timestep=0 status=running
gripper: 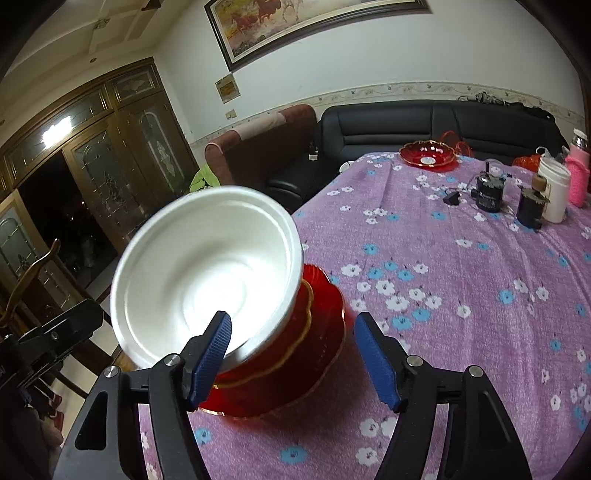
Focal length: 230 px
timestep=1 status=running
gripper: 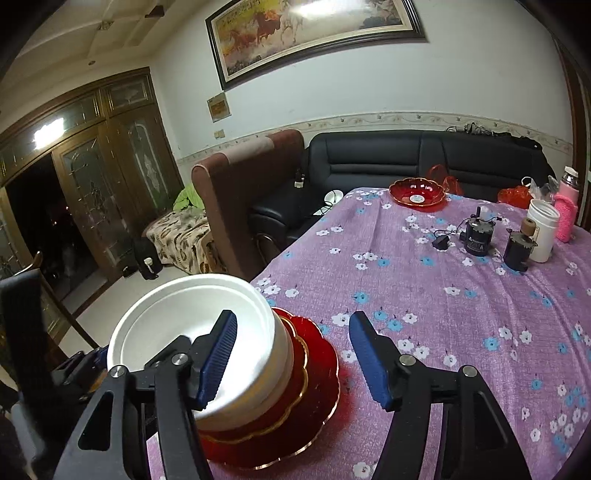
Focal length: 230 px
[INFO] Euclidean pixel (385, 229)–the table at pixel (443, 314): 25.4 centimeters
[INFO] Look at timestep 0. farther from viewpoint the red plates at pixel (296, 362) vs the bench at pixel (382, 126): The bench
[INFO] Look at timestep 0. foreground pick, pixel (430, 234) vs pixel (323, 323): Pixel (323, 323)
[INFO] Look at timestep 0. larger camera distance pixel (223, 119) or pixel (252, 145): Pixel (223, 119)
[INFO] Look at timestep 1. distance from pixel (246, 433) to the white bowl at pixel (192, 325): 12.6 centimeters
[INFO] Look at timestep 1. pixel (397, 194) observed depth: 57.7 centimeters
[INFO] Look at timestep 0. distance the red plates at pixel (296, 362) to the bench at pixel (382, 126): 151.7 centimeters
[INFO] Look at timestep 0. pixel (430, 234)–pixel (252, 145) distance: 124.0 centimeters
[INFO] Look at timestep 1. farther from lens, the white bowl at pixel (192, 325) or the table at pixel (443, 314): The table
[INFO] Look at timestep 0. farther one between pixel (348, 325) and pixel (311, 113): Pixel (311, 113)
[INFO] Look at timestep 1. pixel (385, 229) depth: 47.4 centimeters
